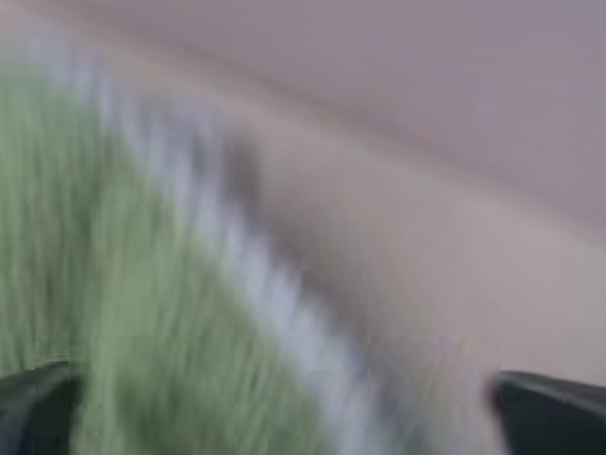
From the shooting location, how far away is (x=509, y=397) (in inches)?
4.24

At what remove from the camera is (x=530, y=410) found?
102mm

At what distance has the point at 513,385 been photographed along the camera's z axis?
0.352ft

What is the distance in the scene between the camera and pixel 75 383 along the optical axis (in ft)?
0.320

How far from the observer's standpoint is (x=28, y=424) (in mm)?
78

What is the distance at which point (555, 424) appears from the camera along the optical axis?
0.095m
